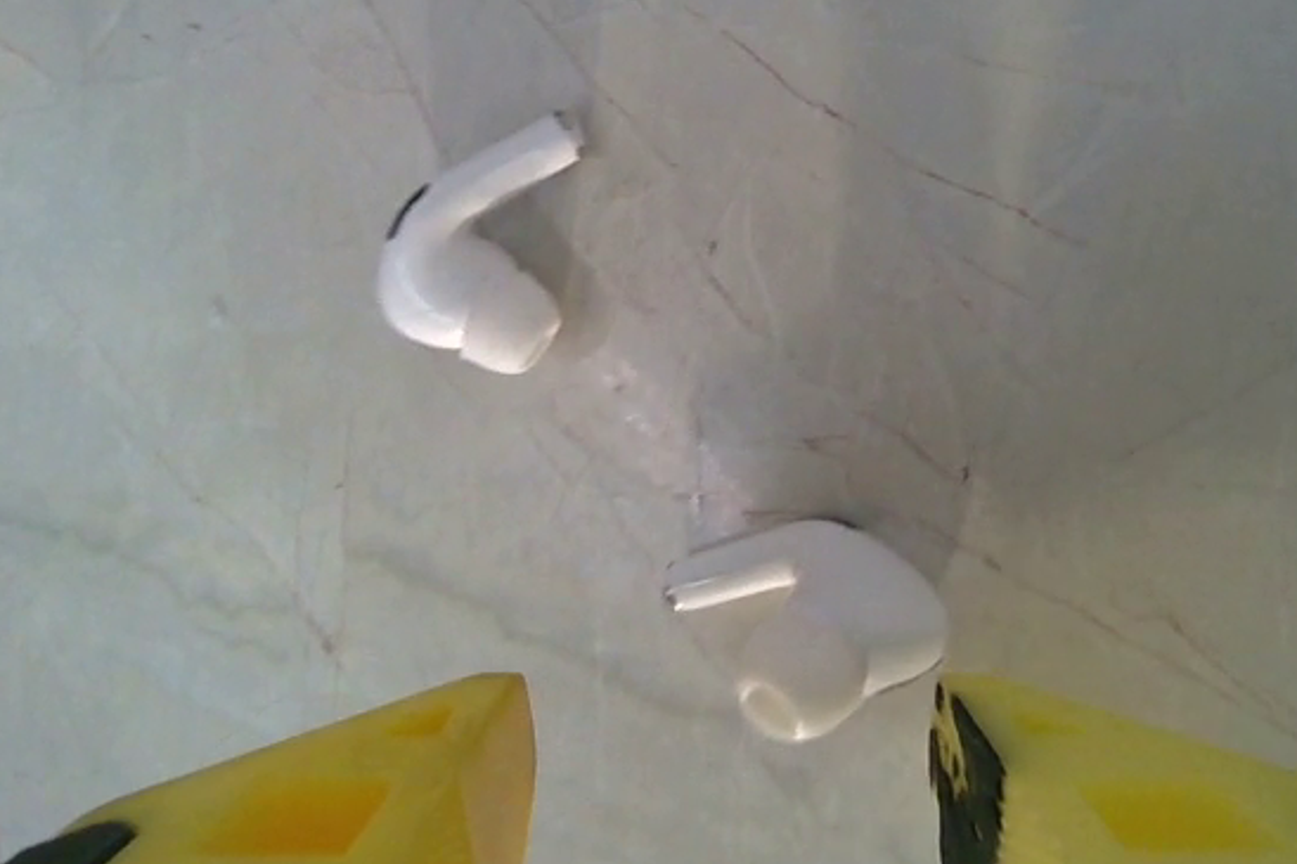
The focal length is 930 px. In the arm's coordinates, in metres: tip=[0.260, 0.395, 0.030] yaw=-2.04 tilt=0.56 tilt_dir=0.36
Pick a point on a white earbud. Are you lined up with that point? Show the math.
White earbud: at (822, 630)
Spot straight below the gripper: (791, 661)
Gap right in the picture ≈ 0.009 m
Gap up in the picture ≈ 0.009 m
Picture right, in the arm's axes = (cos(yaw), sin(yaw)) = (cos(-2.04), sin(-2.04)) = (-0.452, -0.892)
Picture up, in the arm's axes = (-sin(yaw), cos(yaw)) = (0.892, -0.452)
Move = gap right × picture right + gap up × picture up = 0.009 × (-0.452, -0.892) + 0.009 × (0.892, -0.452) = (0.004, -0.012) m
New position = tip + move = (0.260, 0.395) + (0.004, -0.012) = (0.264, 0.383) m
Distance to move = √(0.004² + (-0.012)²) = 0.013 m
Lined up (within 0.02 m)? 0.013 < 0.02, so yes
